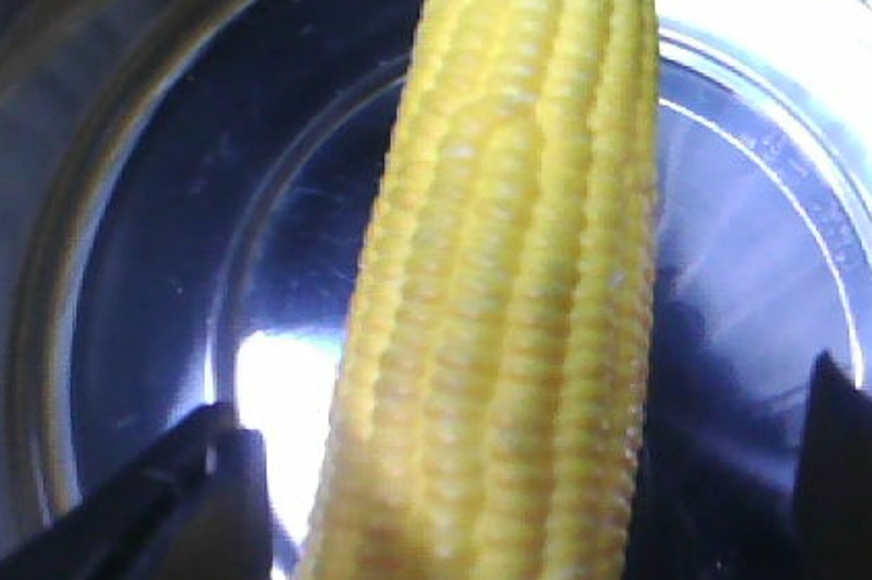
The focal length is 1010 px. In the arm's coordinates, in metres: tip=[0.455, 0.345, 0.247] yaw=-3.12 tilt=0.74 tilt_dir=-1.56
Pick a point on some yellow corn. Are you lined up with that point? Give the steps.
Yellow corn: pixel (515, 279)
Going straight down, the gripper lands at: (533, 473)
Gap right in the picture: about -0.002 m
Gap up in the picture: about 0.023 m
Picture right, in the arm's axes = (cos(yaw), sin(yaw)) = (cos(-3.12), sin(-3.12)) = (-1.000, -0.022)
Picture up, in the arm's axes = (-sin(yaw), cos(yaw)) = (0.022, -1.000)
Move = gap right * picture right + gap up * picture up = -0.002 * (-1.000, -0.022) + 0.023 * (0.022, -1.000) = (0.003, -0.023) m
Goal = tip + move = (0.455, 0.345) + (0.003, -0.023) = (0.458, 0.322) m
Length of the move = sqrt(0.003^2 + (-0.023)^2) = 0.023 m
Lined up (within 0.02 m)? 0.023 >= 0.02, so no
